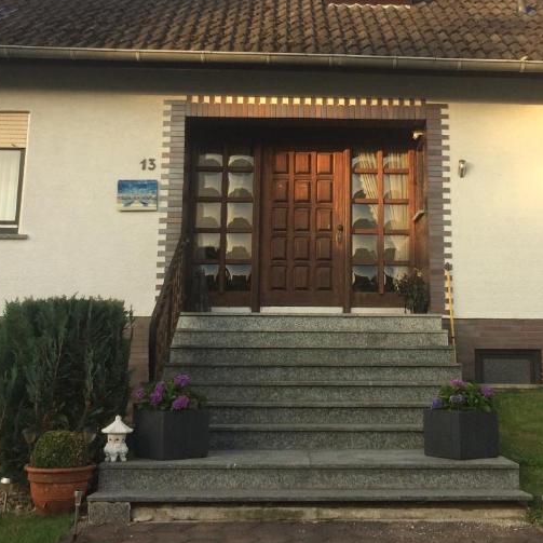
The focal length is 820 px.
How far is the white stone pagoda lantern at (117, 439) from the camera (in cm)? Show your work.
Opposite edges: (117, 415), (117, 462)
Real span ≈ 32.0 cm
Apparent span = 462 - 415 = 47 px
Depth = focal length * real span / apparent span = 820 * 32.0 / 47 = 558.3 cm
